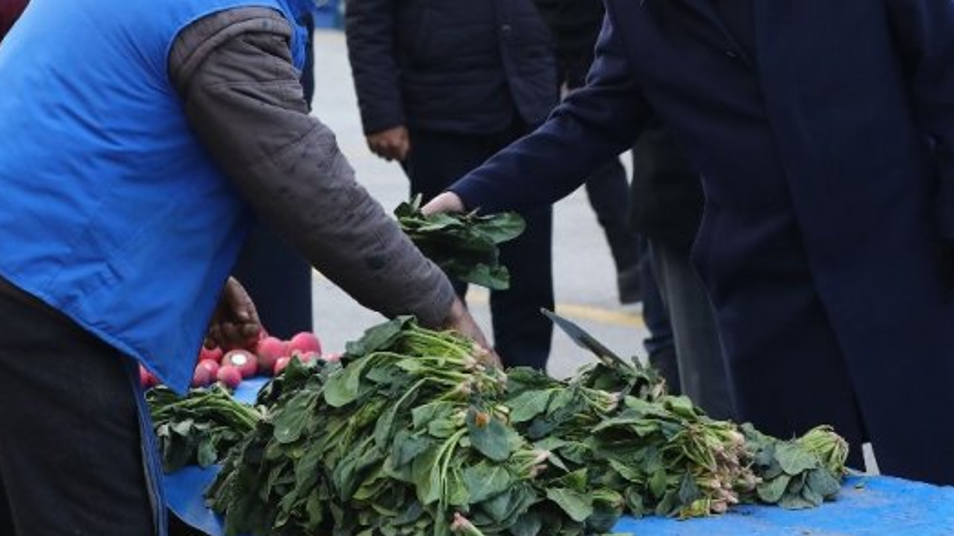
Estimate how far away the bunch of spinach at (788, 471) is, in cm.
381.1
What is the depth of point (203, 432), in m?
4.32
